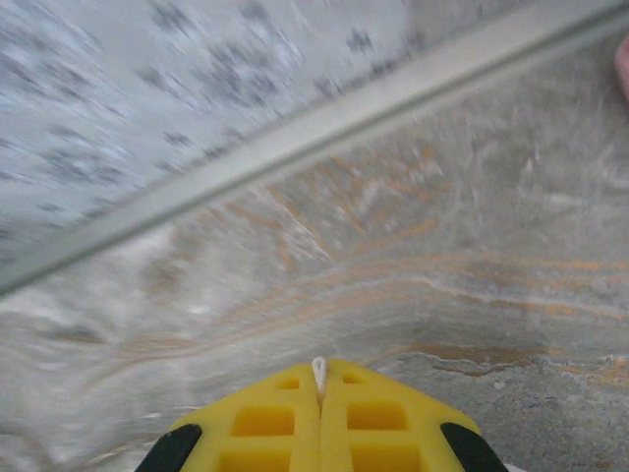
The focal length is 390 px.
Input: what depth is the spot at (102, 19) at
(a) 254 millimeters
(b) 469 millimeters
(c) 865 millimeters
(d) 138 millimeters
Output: d
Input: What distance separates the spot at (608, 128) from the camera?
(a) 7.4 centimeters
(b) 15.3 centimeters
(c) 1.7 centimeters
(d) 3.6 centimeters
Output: b
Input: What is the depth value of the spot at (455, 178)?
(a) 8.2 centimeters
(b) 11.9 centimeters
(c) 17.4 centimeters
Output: c
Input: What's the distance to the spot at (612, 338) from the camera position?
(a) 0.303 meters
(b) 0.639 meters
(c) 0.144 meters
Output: c
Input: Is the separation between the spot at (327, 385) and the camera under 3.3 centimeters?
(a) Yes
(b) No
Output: b
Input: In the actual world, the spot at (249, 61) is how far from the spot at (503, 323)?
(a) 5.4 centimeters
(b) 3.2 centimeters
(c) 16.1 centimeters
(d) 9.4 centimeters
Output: c
